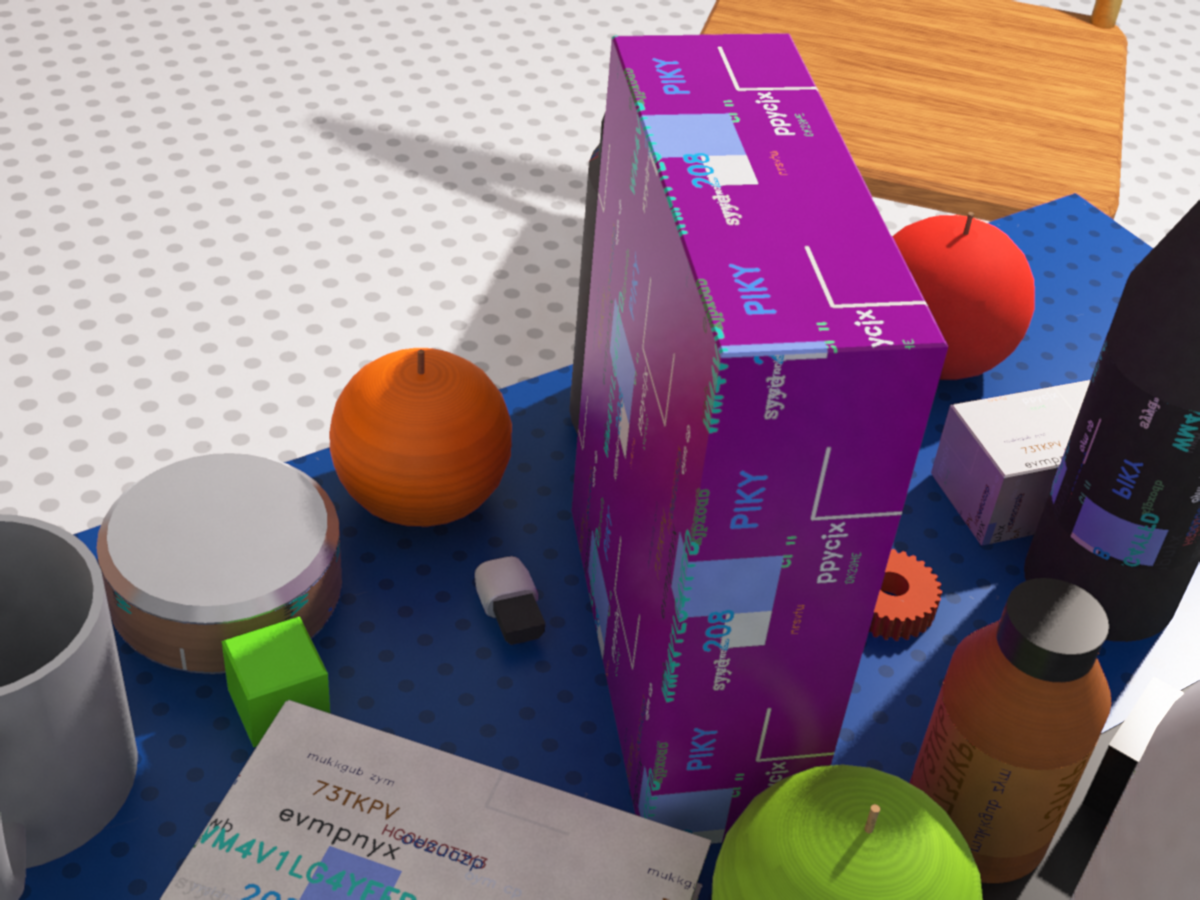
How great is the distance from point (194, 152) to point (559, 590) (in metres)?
1.807

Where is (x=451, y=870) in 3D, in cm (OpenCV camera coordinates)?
(-4.5, 12.8, 48.4)

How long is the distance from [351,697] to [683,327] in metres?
0.215

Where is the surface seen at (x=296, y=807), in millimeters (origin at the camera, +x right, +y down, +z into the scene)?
(-94, 111, 497)

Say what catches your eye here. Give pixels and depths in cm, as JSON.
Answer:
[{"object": "box", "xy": [738, 419], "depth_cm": 39.8}, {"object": "bottle", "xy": [1018, 725], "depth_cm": 47.6}]

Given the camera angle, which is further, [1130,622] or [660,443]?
[1130,622]

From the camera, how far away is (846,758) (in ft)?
1.831

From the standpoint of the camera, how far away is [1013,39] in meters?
1.700

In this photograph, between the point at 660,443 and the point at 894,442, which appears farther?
the point at 660,443

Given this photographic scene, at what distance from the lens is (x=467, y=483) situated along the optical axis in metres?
0.594

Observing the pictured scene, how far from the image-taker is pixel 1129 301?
1.757ft

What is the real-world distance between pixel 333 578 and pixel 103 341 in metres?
1.464

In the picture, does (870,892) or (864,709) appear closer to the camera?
(870,892)

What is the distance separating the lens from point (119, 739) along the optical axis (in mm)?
509

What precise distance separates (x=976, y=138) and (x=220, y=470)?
112.0 centimetres

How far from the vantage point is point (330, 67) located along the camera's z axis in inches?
96.88

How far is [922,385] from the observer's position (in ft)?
1.315

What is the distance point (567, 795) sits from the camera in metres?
0.507
